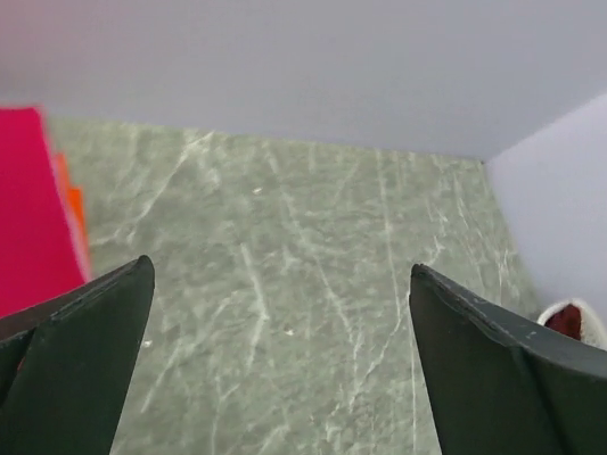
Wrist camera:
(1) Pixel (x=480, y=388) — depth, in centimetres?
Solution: 9.4 centimetres.
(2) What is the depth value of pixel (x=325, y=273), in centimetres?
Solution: 63.2 centimetres.
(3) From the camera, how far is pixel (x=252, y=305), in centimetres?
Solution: 55.0 centimetres.
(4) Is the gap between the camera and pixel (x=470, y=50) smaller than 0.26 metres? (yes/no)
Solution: No.
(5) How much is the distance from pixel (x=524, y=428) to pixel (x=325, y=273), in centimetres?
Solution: 55.7 centimetres.
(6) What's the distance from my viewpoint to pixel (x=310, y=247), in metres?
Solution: 0.636 metres.
